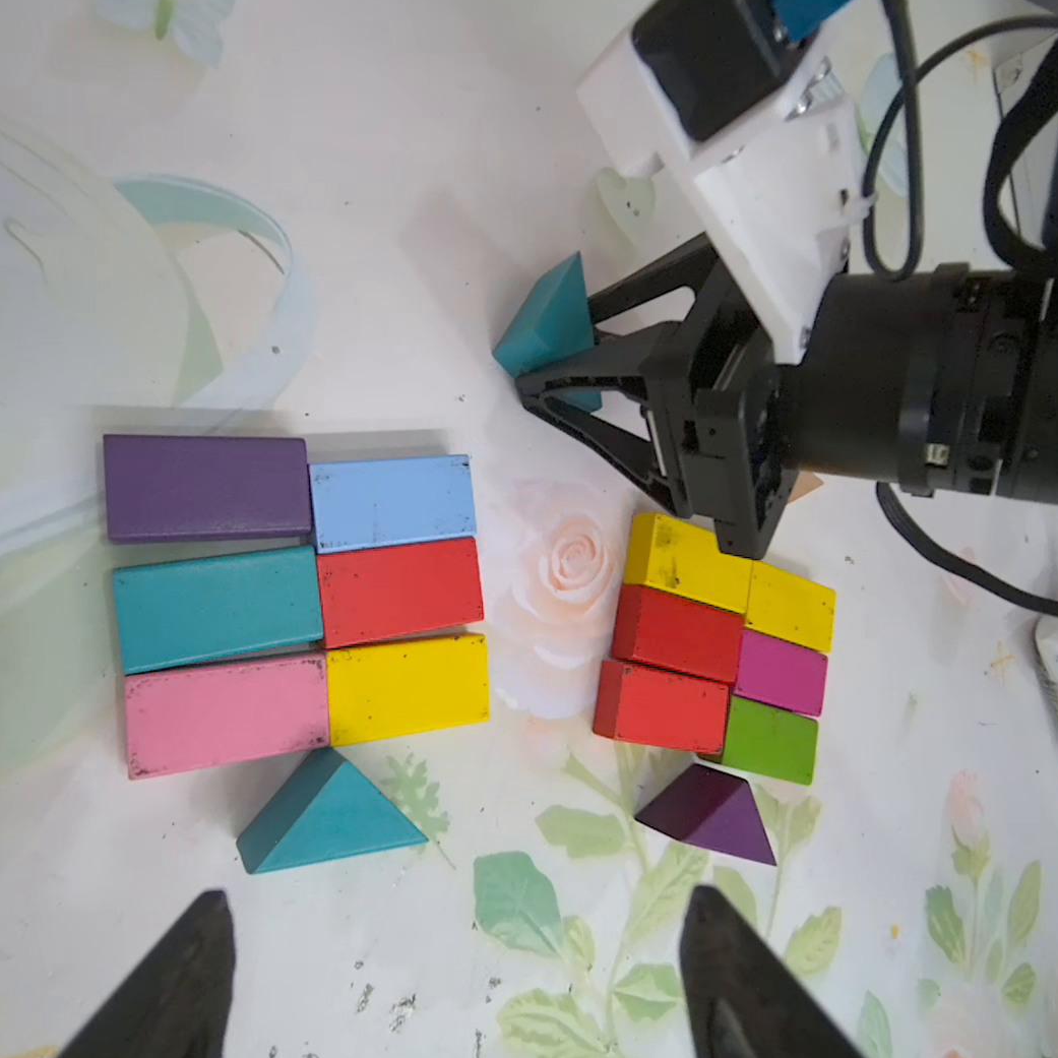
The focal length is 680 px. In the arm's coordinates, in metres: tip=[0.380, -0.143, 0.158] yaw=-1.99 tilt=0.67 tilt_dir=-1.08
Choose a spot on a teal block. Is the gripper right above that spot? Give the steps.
Teal block: pixel (327, 816)
Going straight down, the gripper lands at: (281, 734)
Error right in the picture ≈ 0.011 m
Error up in the picture ≈ -0.022 m
Picture right, in the arm's axes = (cos(yaw), sin(yaw)) = (cos(-1.99), sin(-1.99)) = (-0.407, -0.913)
Picture up, in the arm's axes = (-sin(yaw), cos(yaw)) = (0.913, -0.407)
Move = error right · picture right + error up · picture up = 0.011 · (-0.407, -0.913) + (-0.022) · (0.913, -0.407) = (-0.025, -0.001) m
Target = tip + move = (0.380, -0.143) + (-0.025, -0.001) = (0.355, -0.144) m
Length of the move = √((-0.025)² + (-0.001)²) = 0.025 m
Lined up (within 0.02 m)? 0.025 ≥ 0.02, so no
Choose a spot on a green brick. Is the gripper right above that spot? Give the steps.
Green brick: pixel (767, 736)
Going straight down, the gripper lands at: (281, 734)
Error right in the picture ≈ 0.221 m
Error up in the picture ≈ -0.023 m
Picture right, in the arm's axes = (cos(yaw), sin(yaw)) = (cos(-1.99), sin(-1.99)) = (-0.407, -0.913)
Picture up, in the arm's axes = (-sin(yaw), cos(yaw)) = (0.913, -0.407)
Move = error right · picture right + error up · picture up = 0.221 · (-0.407, -0.913) + (-0.023) · (0.913, -0.407) = (-0.111, -0.192) m
Target = tip + move = (0.380, -0.143) + (-0.111, -0.192) = (0.269, -0.335) m
Length of the move = √((-0.111)² + (-0.192)²) = 0.222 m
Lined up (within 0.02 m)? 0.222 ≥ 0.02, so no
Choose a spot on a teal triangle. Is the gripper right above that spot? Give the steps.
Teal triangle: pixel (551, 329)
Going straight down, the gripper lands at: (281, 734)
Error right in the picture ≈ 0.100 m
Error up in the picture ≈ 0.136 m
Picture right, in the arm's axes = (cos(yaw), sin(yaw)) = (cos(-1.99), sin(-1.99)) = (-0.407, -0.913)
Picture up, in the arm's axes = (-sin(yaw), cos(yaw)) = (0.913, -0.407)
Move = error right · picture right + error up · picture up = 0.100 · (-0.407, -0.913) + 0.136 · (0.913, -0.407) = (0.083, -0.147) m
Target = tip + move = (0.380, -0.143) + (0.083, -0.147) = (0.463, -0.290) m
Length of the move = √(0.083² + (-0.147)²) = 0.169 m
Lined up (within 0.02 m)? 0.169 ≥ 0.02, so no
